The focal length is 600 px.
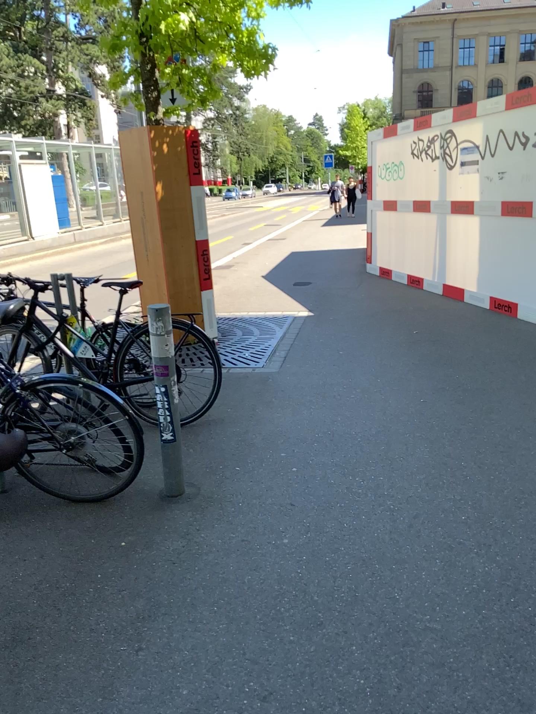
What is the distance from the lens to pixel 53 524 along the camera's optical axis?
276 centimetres

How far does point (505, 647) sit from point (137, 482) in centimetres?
190

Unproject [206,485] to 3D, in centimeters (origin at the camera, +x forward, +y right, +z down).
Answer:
(302, -32, 66)

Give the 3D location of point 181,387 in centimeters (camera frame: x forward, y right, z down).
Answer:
(444, -65, 24)

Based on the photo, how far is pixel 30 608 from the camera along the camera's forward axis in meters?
2.20

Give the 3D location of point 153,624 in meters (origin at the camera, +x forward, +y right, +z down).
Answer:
(2.06, -0.40, 0.94)

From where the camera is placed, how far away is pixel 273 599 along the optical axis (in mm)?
2146

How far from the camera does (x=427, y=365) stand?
462 cm

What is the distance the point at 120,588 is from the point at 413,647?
1094 mm

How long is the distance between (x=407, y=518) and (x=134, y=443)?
1.30 m

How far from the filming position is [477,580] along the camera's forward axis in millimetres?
2166

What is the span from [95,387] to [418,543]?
5.17 ft

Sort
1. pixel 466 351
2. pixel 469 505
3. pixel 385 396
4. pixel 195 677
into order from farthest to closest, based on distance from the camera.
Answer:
pixel 466 351 → pixel 385 396 → pixel 469 505 → pixel 195 677

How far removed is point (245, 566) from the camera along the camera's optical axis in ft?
7.71

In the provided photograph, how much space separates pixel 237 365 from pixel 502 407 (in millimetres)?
2155

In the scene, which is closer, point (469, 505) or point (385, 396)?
point (469, 505)

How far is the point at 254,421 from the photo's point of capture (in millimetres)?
3797

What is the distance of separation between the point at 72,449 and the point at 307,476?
1185 mm

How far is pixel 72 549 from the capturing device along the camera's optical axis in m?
2.55

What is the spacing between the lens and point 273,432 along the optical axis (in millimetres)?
3607

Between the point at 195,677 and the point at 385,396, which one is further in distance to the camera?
the point at 385,396

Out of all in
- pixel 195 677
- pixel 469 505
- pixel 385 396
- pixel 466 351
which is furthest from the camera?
pixel 466 351

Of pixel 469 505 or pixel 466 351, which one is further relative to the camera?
pixel 466 351
